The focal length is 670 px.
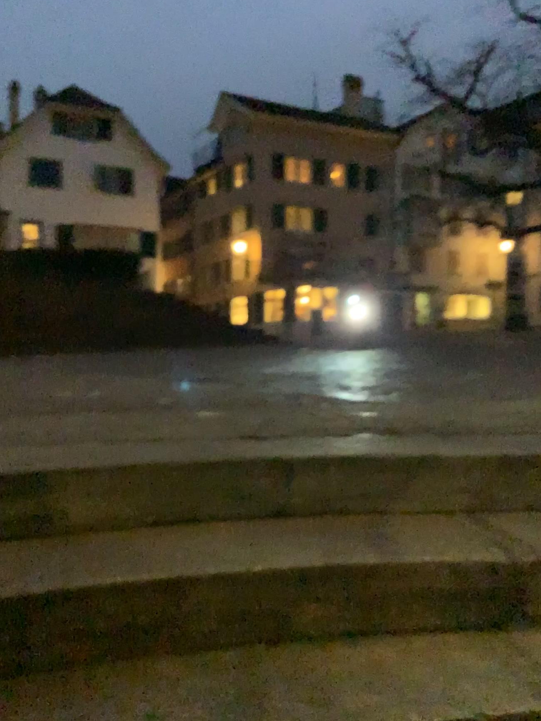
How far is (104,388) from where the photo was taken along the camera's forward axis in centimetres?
372

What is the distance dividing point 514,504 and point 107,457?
3.49 feet

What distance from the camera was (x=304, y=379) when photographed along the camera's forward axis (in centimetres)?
411

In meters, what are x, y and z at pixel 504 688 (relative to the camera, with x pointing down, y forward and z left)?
(0.60, 1.25, -0.43)

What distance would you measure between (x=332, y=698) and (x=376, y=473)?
718 mm

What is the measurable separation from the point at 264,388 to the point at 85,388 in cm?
98

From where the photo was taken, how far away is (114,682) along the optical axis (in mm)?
1229

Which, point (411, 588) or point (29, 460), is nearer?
point (411, 588)

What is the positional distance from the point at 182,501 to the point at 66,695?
0.56 metres

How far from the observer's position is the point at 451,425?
221 cm

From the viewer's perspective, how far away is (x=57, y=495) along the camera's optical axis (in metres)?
1.59

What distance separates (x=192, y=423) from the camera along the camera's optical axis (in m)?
2.28

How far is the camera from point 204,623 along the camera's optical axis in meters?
1.37

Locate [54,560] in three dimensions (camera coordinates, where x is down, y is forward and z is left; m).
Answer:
(0.41, 1.38, 0.44)

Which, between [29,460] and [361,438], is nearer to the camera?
[29,460]

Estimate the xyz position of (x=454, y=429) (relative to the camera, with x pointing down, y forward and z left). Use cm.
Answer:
(22, 217, -59)

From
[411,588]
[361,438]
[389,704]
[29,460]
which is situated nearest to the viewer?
[389,704]

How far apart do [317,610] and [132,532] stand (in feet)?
1.49

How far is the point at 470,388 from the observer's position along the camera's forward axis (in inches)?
134

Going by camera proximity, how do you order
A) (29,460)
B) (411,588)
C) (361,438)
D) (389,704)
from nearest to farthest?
(389,704), (411,588), (29,460), (361,438)

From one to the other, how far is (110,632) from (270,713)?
0.36m

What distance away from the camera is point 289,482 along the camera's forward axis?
5.84 ft

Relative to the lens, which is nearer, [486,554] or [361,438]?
[486,554]
